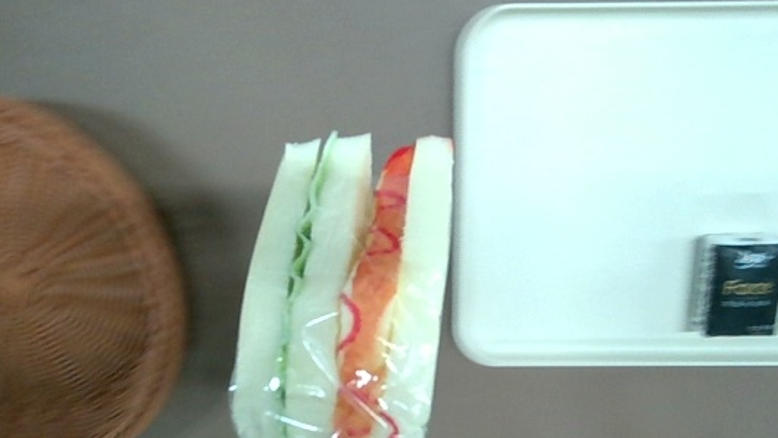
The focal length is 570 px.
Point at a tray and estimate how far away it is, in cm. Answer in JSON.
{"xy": [628, 130], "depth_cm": 41.0}
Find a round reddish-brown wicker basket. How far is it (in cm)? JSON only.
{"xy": [56, 303], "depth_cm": 44.6}
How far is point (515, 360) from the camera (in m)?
0.463
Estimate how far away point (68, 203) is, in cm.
42.4
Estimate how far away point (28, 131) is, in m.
0.370
